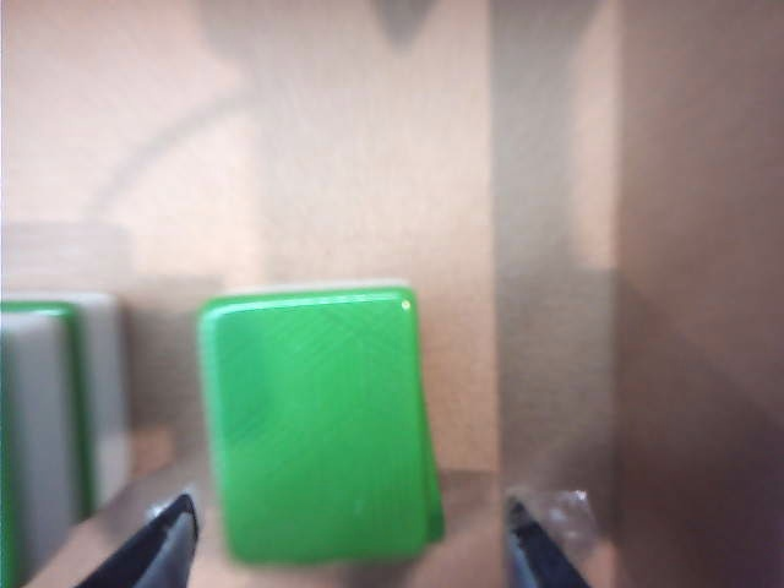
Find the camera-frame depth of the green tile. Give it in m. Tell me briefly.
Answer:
Approximately 0.079 m.
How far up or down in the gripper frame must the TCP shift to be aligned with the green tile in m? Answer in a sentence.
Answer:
You need 0.025 m up.
